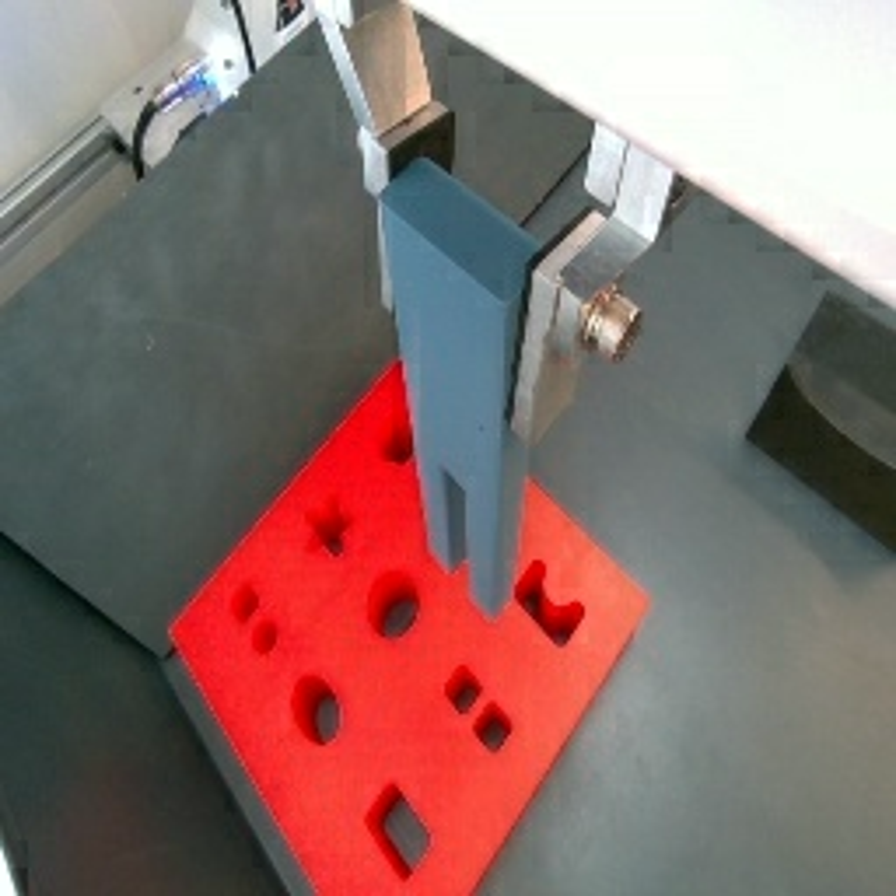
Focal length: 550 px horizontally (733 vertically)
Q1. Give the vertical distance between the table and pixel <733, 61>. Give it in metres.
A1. 0.351

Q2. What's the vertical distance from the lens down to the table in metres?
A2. 0.396

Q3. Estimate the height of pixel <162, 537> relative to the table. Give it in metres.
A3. 0.042

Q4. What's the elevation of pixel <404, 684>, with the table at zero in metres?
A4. 0.048

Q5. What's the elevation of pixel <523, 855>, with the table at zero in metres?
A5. 0.000

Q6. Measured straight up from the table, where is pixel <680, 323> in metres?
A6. 0.000

